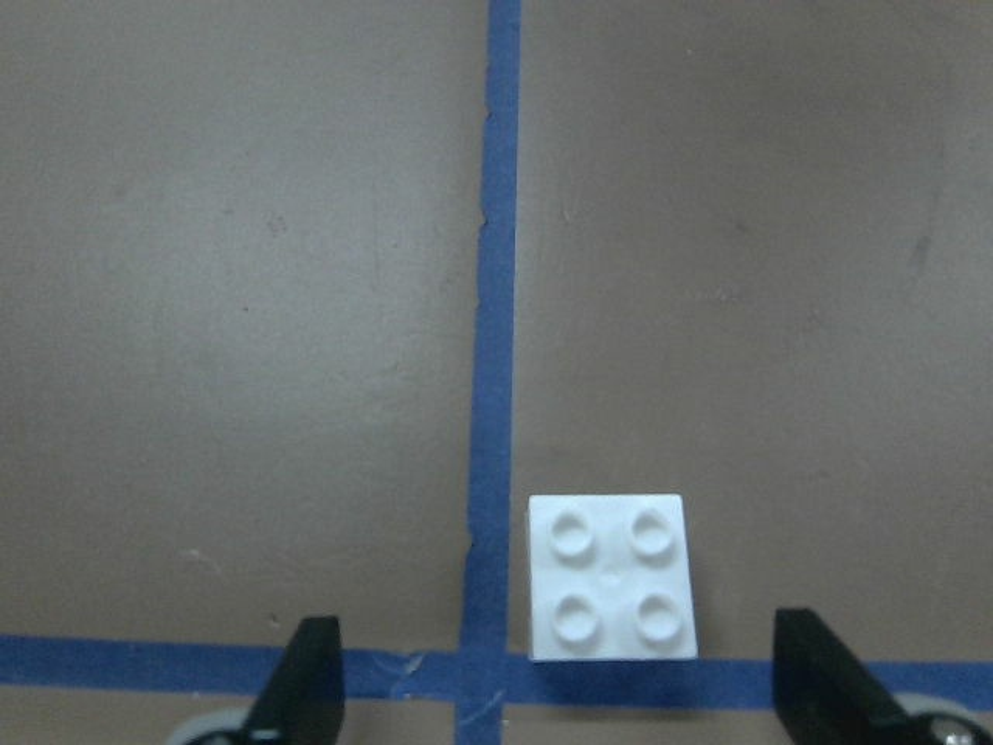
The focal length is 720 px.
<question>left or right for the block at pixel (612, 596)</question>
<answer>right</answer>
